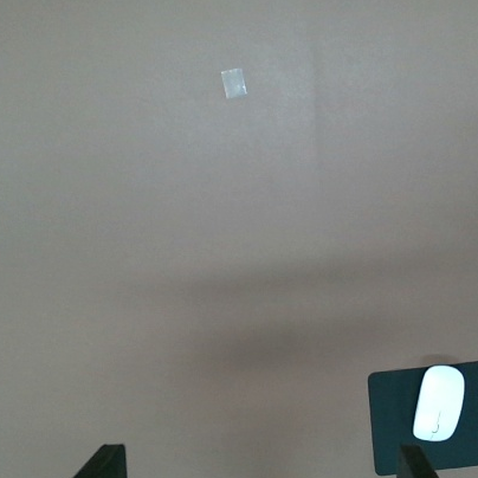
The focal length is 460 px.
**Question:** Where, left or right, would the mouse be in a top-bottom flipped copy of the picture?
**Answer:** right

**Question:** Once the photo is flipped left to right, which side of the frame holds the mouse, right or left?
**Answer:** left

